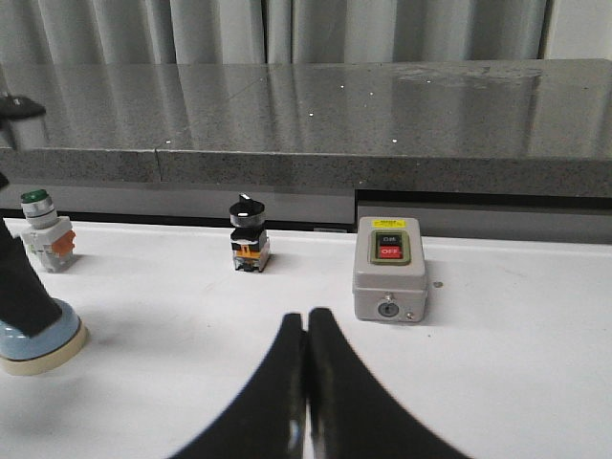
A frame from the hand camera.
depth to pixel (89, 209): 594 mm.
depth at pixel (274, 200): 543 mm.
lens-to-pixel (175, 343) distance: 382 mm.
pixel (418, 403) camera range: 320 mm.
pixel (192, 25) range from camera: 1066 mm.
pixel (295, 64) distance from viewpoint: 1038 mm.
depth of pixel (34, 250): 472 mm.
